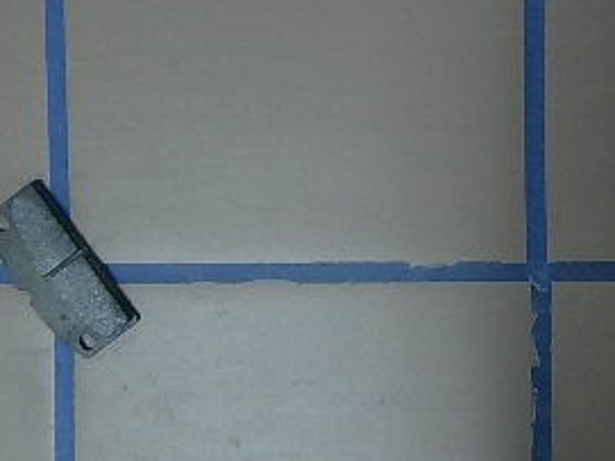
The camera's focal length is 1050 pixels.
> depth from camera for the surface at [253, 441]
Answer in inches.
The camera is 21.0 inches from the surface at [253, 441].
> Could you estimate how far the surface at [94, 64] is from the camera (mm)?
It's 531 millimeters away.
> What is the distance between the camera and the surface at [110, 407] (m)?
Roughly 0.540 meters.
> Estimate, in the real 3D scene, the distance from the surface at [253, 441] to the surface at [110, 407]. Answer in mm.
About 75 millimeters apart.
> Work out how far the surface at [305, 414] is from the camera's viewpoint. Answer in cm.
The surface at [305, 414] sits about 53.1 centimeters away.
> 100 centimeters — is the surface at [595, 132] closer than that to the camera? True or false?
True
